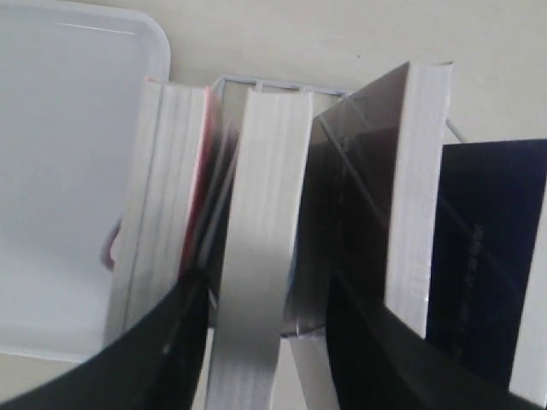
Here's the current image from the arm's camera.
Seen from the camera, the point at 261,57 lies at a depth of thirty-two centimetres.
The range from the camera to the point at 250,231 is eleven centimetres.
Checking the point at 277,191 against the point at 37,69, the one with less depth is the point at 277,191.
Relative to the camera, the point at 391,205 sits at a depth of eleven centimetres.
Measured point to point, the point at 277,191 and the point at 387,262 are three centimetres apart.
